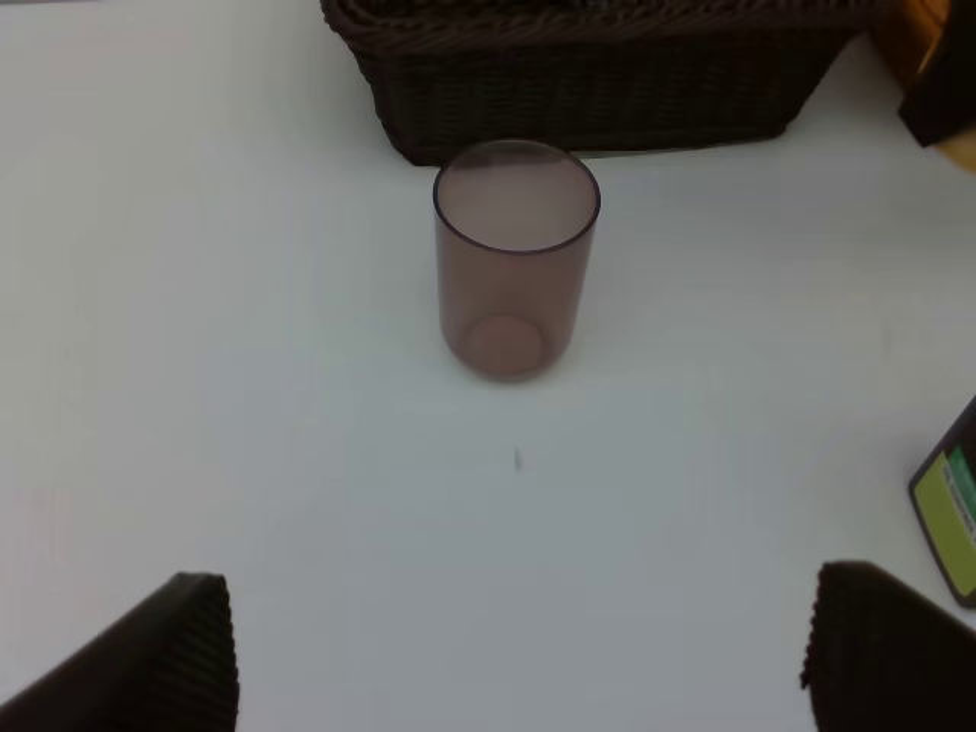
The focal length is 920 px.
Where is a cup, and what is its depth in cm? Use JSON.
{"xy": [516, 202], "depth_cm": 39.8}
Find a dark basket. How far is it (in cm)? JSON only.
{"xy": [571, 75], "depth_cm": 47.4}
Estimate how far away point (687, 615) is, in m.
0.37
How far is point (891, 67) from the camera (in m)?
0.59
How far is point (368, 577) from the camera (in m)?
0.37
